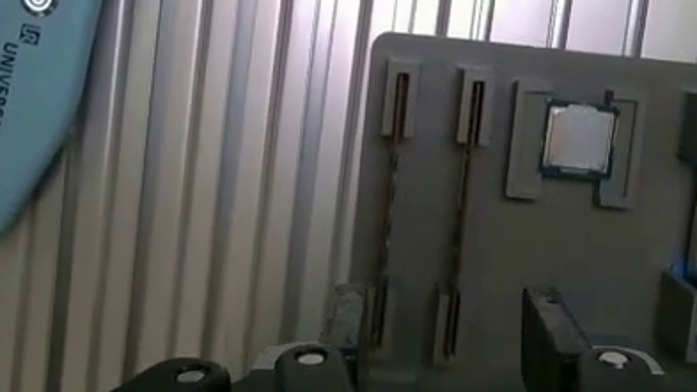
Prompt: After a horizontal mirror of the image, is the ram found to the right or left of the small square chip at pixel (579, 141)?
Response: Right

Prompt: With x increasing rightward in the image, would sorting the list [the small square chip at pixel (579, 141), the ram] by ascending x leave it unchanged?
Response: No

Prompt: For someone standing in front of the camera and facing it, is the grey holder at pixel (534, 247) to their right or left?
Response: Left

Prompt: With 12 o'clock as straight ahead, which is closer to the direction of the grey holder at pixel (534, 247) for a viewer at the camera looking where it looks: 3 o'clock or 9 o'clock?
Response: 3 o'clock

